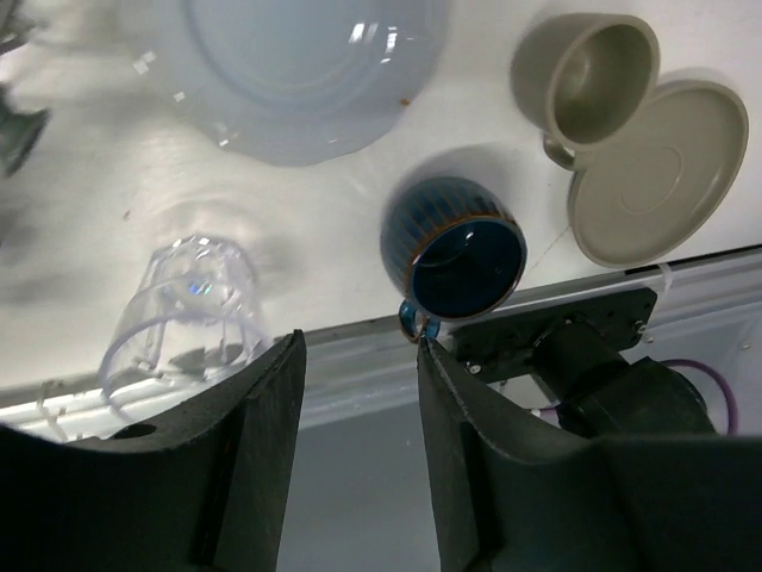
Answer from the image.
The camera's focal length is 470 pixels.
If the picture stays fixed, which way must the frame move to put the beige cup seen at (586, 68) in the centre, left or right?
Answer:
right
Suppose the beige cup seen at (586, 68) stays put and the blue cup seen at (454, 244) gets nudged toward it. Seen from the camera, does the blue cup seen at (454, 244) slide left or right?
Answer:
right
